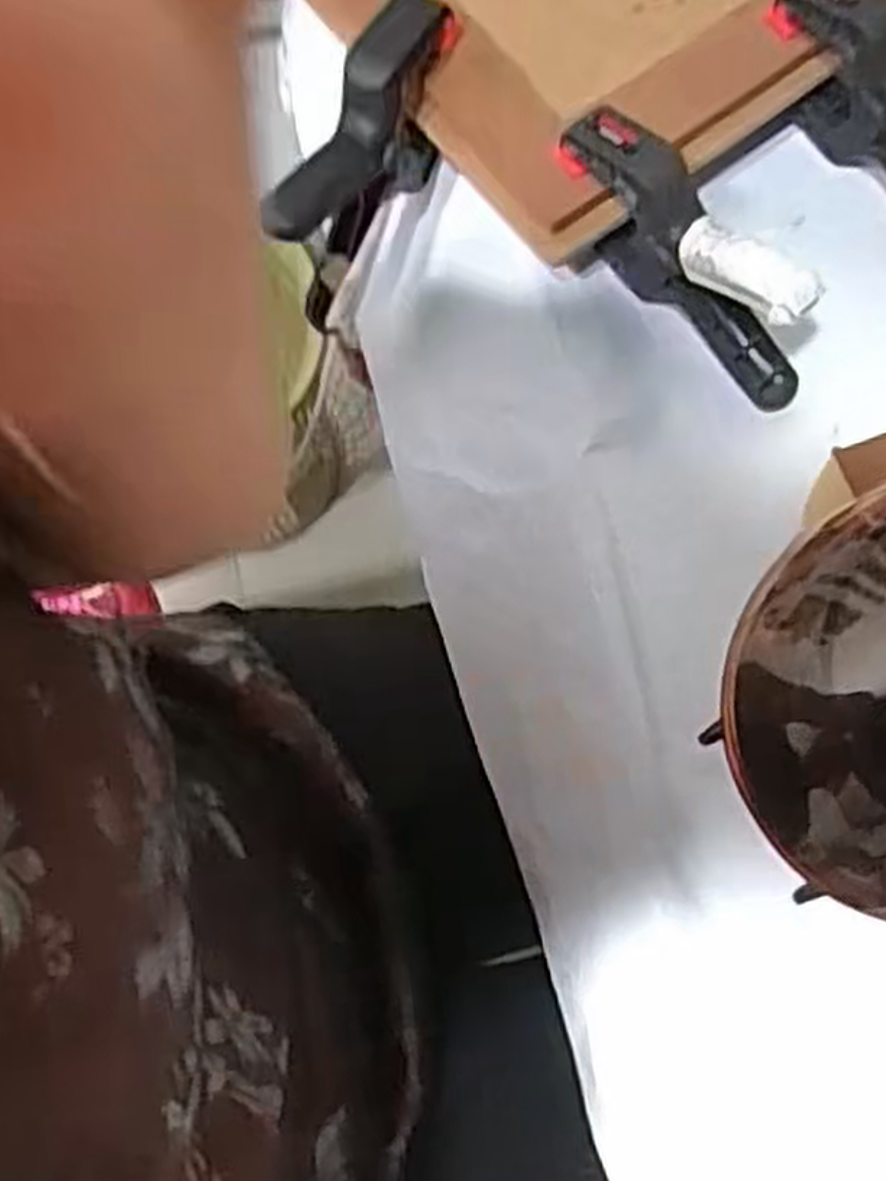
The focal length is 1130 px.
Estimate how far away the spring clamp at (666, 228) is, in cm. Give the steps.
Edge pixels: (602, 108), (765, 412)
Real size ≈ 11.6 cm
Size in pixels = √((765 − 602)² + (412 − 108)²) = 345 px
Distance from the camera = focal length × real size ÷ size in pixels = 1130 × 11.6 ÷ 345 = 38.0 cm
